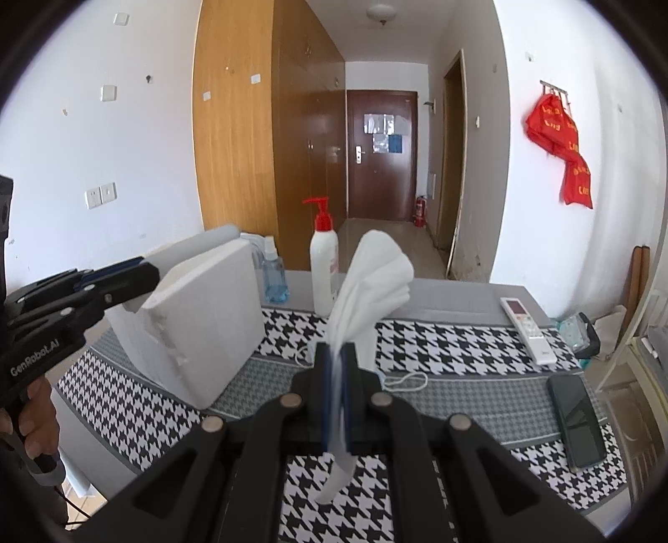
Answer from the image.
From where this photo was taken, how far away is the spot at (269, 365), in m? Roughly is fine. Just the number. 0.34
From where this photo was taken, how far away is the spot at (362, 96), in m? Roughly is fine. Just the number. 2.97
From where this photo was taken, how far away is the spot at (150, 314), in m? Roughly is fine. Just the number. 0.19
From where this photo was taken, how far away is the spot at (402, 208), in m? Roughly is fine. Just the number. 3.69
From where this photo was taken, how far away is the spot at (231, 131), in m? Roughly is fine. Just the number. 1.25
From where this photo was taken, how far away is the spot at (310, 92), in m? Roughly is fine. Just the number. 1.67
